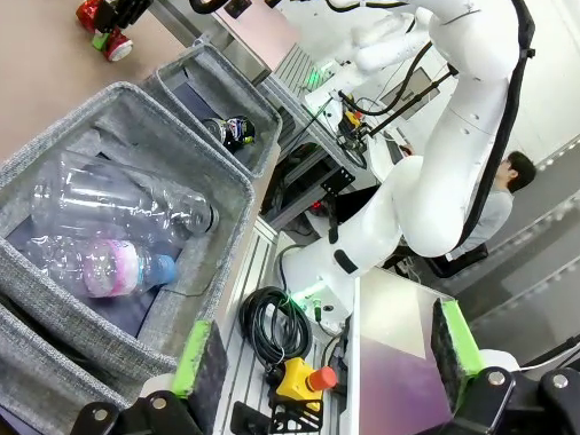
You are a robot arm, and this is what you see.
Q: How much distance separates the camera from point x=430, y=221?
A: 68.2 cm
Q: How far is point x=222, y=172 from me, looking through this camera?
A: 51.8 cm
Q: Find the depth of point x=541, y=87.
A: 317.1 cm
